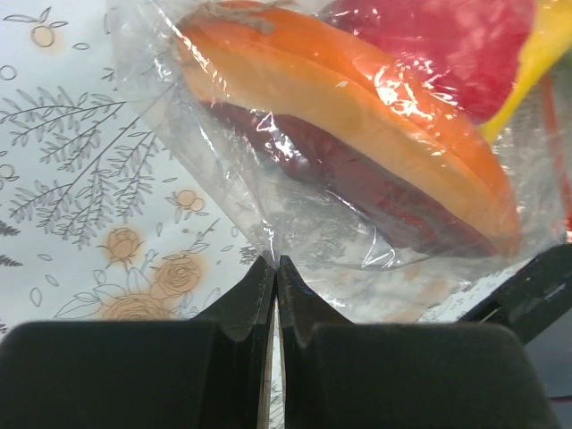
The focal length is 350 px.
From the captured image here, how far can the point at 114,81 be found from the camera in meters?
0.166

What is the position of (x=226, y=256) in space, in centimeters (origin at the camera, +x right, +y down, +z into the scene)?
(-3.4, 2.5, 22.6)

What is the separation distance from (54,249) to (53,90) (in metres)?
0.083

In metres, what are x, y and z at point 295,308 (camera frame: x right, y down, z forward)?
(0.004, 0.022, 0.085)

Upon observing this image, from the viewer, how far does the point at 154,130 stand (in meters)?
0.181

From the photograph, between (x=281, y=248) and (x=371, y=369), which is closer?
(x=371, y=369)

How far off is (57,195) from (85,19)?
8.5 centimetres

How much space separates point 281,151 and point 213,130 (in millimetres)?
38

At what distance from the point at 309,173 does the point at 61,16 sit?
0.137 meters

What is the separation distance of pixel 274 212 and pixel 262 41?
0.336ft

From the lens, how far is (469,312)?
13.52 inches

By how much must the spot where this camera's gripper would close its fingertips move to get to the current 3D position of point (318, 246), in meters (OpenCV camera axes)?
(0.029, 0.002, 0.094)

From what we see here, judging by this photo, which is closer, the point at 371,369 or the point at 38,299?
the point at 371,369

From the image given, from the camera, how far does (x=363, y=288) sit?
27.8cm

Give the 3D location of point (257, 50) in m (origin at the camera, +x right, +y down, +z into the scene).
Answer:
(-0.009, -0.070, 0.147)

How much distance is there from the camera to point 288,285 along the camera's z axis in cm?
10.2

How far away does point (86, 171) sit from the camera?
17.8 cm

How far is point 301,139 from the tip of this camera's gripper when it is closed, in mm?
64

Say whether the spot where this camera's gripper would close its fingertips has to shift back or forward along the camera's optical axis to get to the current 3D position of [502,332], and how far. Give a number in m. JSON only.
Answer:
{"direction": "back", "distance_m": 0.117}

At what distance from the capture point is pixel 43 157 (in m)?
0.169

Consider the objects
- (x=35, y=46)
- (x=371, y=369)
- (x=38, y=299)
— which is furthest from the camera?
(x=38, y=299)

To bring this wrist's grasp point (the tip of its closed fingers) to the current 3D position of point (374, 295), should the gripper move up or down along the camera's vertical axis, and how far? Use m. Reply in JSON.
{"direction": "down", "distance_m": 0.045}

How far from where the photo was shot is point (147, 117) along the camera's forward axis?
177mm

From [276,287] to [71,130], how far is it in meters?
0.133

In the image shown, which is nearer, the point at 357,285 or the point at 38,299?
the point at 38,299

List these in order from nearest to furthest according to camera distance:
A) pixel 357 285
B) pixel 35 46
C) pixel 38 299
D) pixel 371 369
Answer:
pixel 371 369
pixel 35 46
pixel 38 299
pixel 357 285

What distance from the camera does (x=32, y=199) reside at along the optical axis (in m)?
0.175
